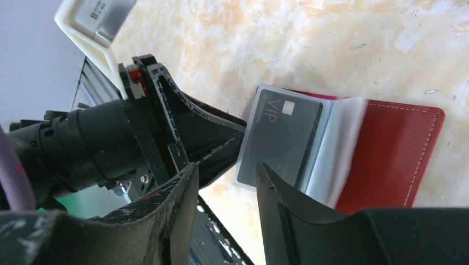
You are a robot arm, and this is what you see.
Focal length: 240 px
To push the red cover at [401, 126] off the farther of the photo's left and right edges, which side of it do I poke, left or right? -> Right.
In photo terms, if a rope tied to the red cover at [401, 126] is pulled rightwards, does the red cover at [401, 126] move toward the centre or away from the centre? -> Away from the centre.
